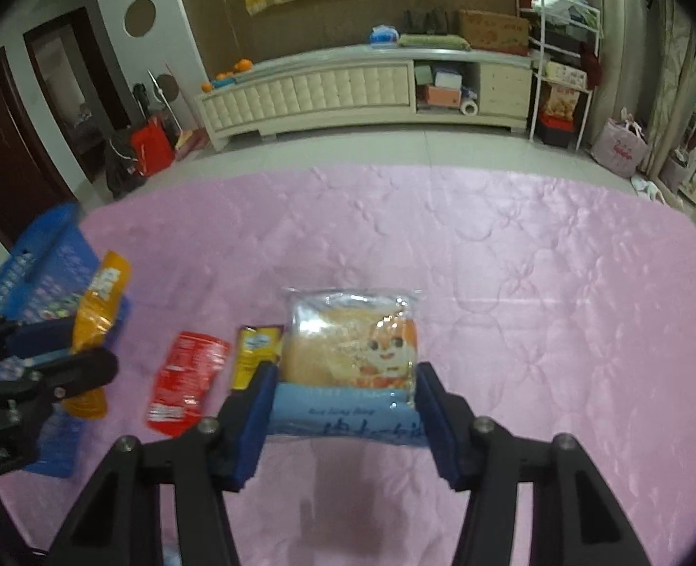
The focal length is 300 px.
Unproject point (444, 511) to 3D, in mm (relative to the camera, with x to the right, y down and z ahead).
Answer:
(55, 129, 125)

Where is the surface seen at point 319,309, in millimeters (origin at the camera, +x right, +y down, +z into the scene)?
(-12, 12, 129)

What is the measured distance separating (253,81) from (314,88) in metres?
0.306

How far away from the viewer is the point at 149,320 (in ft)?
0.794

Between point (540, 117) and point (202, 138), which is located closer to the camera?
point (540, 117)

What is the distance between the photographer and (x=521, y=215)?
25.2 centimetres

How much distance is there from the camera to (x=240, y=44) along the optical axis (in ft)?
4.054

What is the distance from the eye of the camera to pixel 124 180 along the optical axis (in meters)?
1.393

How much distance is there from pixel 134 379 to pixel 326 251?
8.35 inches

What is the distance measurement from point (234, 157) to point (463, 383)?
1551mm

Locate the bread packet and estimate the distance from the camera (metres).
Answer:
(351, 349), 0.111 metres

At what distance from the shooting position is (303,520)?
0.434 ft

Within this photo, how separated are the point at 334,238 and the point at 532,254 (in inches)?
7.04

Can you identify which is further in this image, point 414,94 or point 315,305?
point 414,94

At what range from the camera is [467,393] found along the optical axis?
16.7 cm

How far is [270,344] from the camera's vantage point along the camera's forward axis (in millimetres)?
202

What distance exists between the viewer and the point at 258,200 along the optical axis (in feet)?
1.073

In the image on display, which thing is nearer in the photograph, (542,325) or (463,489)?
(463,489)
